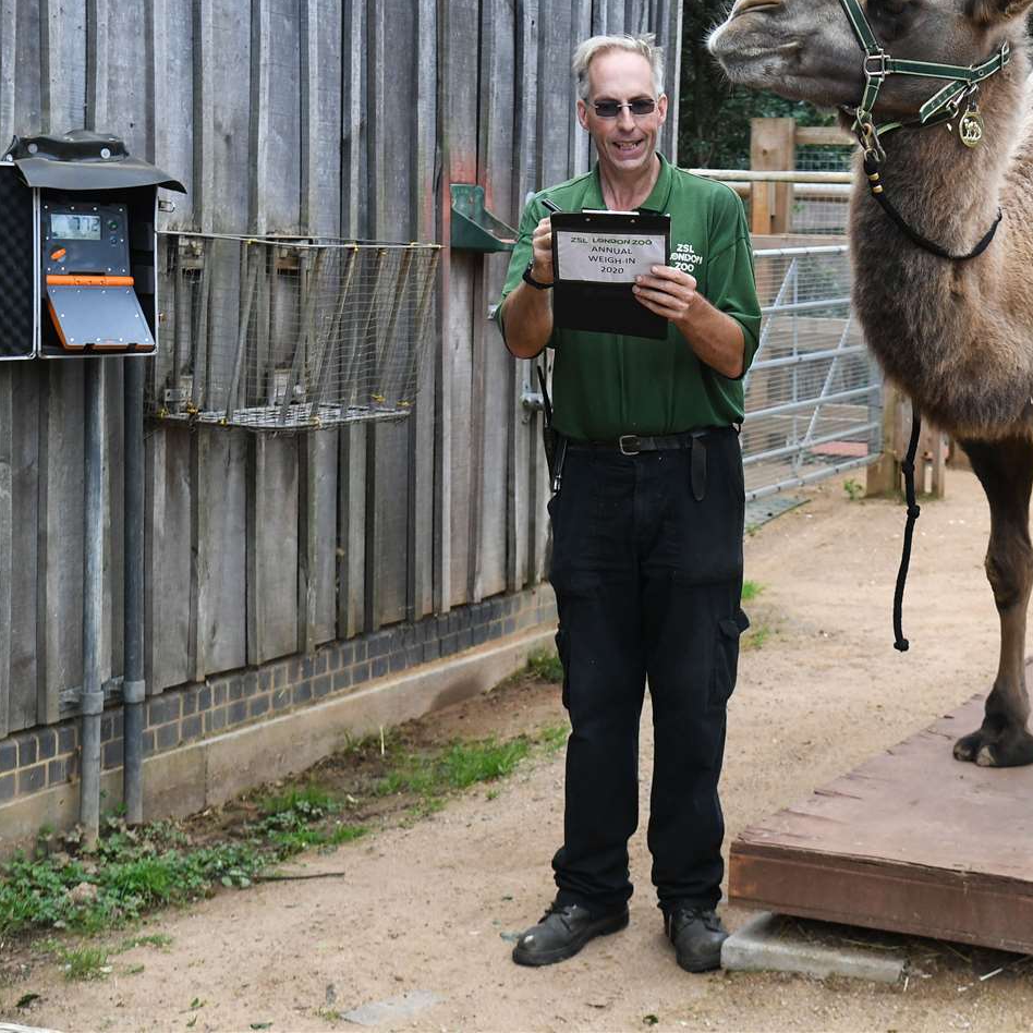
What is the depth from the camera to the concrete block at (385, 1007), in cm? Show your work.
Opposite edges: (344, 1020), (438, 995)
Real span across the line of sight ~ 23.6 cm
Span in pixels = sqrt((438 - 344)**2 + (1020 - 995)**2) = 97 px
Focal length ~ 1730 px
Distance = focal length * real span / span in pixels = 1730 * 23.6 / 97 = 420.9 cm
